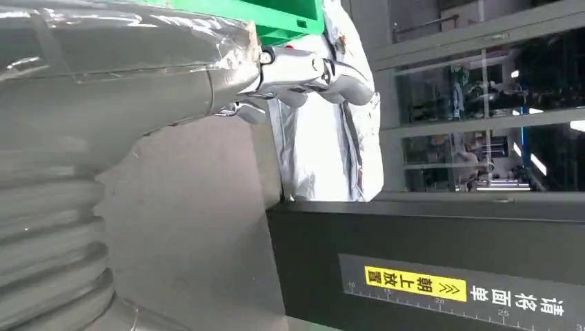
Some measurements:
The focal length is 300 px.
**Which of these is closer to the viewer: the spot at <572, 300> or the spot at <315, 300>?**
spot at <572, 300>

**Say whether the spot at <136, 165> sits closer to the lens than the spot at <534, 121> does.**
yes

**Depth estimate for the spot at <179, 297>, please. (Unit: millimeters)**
247

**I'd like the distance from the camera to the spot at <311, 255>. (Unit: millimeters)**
324

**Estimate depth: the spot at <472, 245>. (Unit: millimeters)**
236

